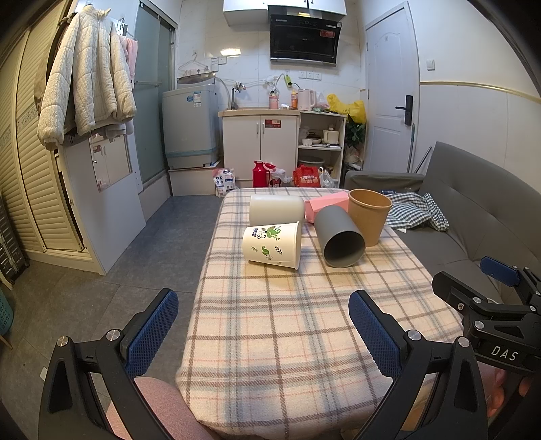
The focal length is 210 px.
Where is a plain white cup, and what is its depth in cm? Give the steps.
Pixel: (276, 209)
Endpoints: (249, 210), (304, 211)
Size in the image = sqrt((304 - 249)^2 + (211 - 210)^2) = 55 px
Physical size: about 10.2 cm
Distance from the camera = focal length * physical size / size in the image = 210 * 10.2 / 55 = 38.9 cm
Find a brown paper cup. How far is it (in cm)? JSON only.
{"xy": [369, 216], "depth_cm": 33.1}
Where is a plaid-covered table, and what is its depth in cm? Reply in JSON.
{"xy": [287, 332], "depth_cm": 22.4}
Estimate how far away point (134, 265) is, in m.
1.067
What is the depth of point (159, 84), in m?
1.438
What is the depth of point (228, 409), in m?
0.142
